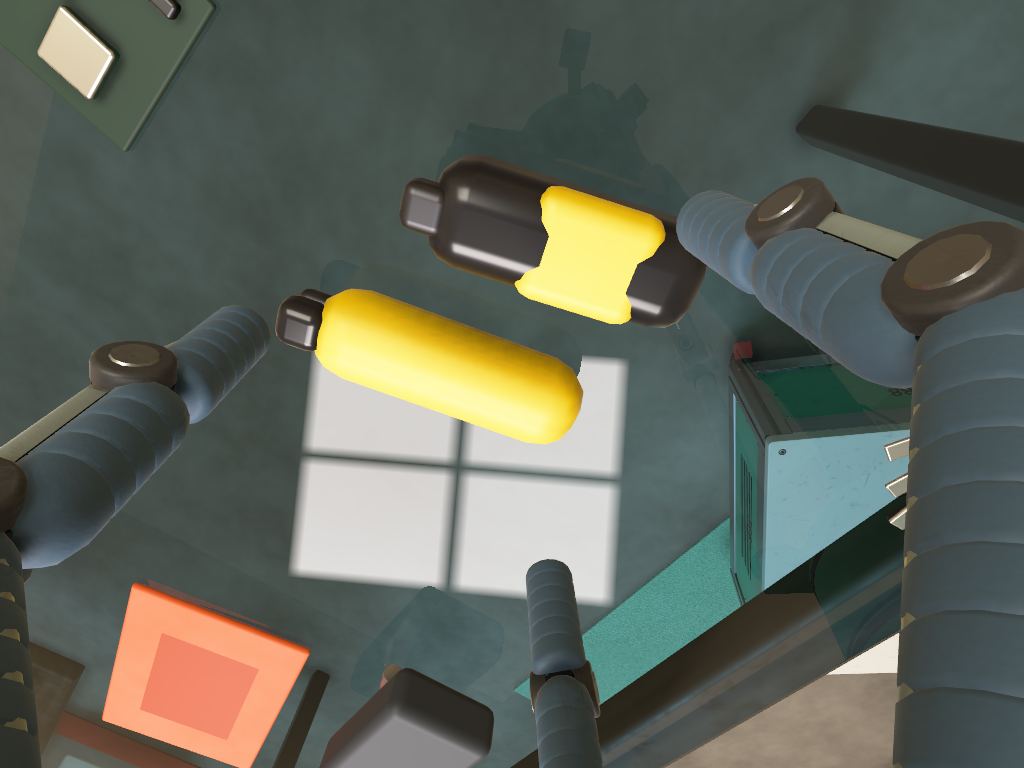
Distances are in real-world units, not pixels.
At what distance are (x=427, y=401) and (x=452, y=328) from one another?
40 mm

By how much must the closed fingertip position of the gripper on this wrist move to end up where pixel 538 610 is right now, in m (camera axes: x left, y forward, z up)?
(-0.012, 0.011, -0.067)

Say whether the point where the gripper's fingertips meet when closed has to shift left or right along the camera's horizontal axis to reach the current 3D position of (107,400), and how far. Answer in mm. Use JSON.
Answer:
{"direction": "left", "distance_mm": 69}

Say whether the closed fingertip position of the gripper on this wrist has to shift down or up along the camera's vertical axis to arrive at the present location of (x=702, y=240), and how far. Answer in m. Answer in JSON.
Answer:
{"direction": "up", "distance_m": 0.035}

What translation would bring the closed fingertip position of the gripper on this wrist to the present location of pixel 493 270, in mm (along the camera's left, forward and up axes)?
(5, 92, 54)

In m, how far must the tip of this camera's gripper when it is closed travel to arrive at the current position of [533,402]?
0.130

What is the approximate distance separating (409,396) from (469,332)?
4.6cm

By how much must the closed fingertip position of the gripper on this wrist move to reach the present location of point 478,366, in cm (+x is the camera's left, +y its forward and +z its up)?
(1.3, 12.5, 1.2)

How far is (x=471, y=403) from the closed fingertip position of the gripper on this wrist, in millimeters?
132

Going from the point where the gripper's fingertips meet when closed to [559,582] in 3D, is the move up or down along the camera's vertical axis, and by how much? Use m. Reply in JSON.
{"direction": "down", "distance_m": 0.061}

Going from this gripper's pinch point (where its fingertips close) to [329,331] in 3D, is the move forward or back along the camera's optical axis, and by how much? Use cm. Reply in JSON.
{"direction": "forward", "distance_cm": 12.2}

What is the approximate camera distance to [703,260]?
133mm

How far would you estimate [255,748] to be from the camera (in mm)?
559

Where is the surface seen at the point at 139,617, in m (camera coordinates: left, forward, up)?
(0.306, 0.475, -0.192)

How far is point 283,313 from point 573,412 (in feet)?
0.512

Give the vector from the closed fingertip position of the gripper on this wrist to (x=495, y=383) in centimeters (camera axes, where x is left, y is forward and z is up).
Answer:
(0.5, 12.6, 0.4)

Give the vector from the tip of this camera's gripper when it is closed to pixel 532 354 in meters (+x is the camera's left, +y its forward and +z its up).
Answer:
(-0.014, 0.138, 0.019)

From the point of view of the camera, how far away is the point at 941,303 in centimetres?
6.4

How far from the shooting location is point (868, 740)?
1.693 m

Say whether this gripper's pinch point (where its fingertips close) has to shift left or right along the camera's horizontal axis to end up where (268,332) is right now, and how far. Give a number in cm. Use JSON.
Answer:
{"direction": "left", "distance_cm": 6.1}
